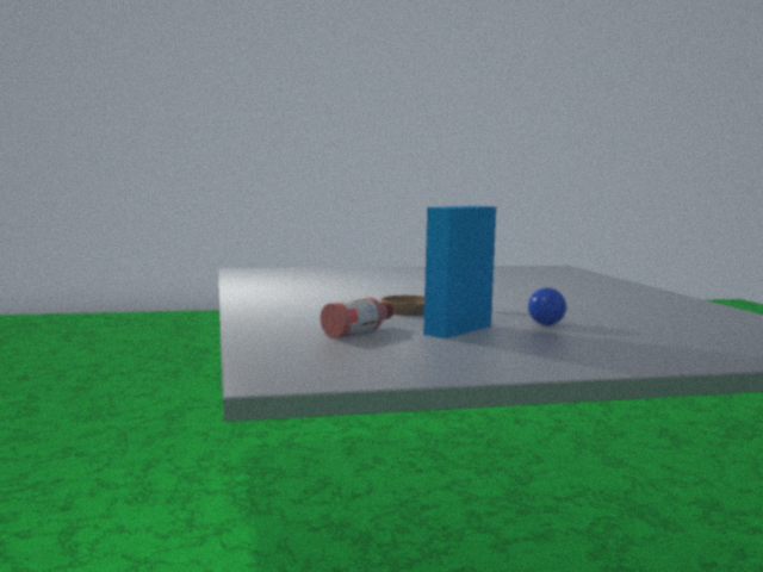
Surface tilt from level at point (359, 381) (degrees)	0°
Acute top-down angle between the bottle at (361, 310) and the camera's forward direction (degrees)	42°
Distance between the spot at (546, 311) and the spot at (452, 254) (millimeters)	218 millimeters
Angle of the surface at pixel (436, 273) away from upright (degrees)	0°
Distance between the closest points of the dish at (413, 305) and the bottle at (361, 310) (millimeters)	90 millimeters
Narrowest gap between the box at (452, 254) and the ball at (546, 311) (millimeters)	69 millimeters
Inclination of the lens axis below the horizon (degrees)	9°
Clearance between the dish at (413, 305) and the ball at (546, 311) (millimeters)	175 millimeters
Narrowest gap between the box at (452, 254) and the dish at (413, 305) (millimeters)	93 millimeters
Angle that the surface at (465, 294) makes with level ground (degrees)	90°
